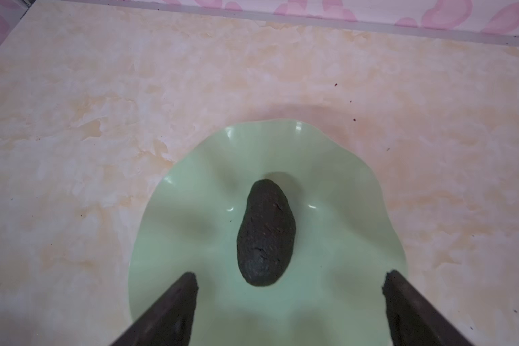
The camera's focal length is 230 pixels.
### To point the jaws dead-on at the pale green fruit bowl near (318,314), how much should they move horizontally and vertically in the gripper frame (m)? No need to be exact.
0.03 right; 0.13 down

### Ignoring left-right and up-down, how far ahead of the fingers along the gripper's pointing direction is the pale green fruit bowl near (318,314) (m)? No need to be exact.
0.06

